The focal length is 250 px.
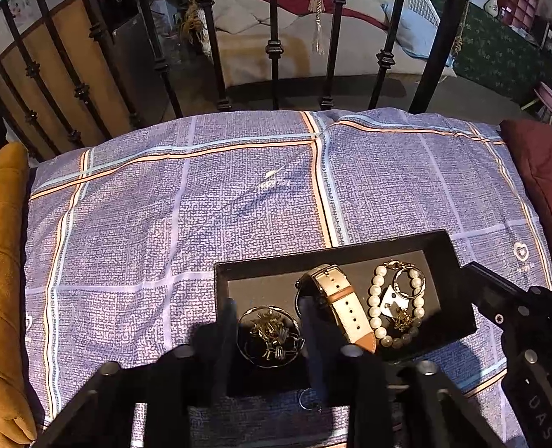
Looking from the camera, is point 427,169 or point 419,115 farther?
point 419,115

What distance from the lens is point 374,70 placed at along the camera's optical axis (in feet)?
2.714

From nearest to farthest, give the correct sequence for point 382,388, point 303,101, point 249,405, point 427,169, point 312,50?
point 382,388, point 249,405, point 427,169, point 312,50, point 303,101

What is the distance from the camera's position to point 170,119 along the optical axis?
1071 mm

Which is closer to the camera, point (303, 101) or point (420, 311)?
point (420, 311)

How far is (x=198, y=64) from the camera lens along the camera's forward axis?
1.310 m

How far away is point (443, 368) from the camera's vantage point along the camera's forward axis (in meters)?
0.165

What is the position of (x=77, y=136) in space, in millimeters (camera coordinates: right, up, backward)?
(-552, 257, -516)

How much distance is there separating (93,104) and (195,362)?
0.667m

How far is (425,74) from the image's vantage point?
1.381 feet

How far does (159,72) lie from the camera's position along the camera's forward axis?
1.344 ft

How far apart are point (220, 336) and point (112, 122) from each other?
0.663m

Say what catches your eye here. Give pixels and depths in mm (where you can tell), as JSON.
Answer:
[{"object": "purple cushion", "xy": [228, 208], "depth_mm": 231}, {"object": "black iron railing", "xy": [274, 43], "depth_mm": 386}, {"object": "small card", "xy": [396, 307], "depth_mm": 193}, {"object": "black tray", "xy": [447, 249], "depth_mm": 185}, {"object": "small ring", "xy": [309, 402]}]

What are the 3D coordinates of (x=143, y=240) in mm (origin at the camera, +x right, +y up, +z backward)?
(-127, -15, -220)

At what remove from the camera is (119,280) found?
0.203 metres

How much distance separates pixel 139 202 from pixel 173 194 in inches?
1.54

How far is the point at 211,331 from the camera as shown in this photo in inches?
3.65

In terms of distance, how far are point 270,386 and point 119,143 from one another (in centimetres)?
33.2
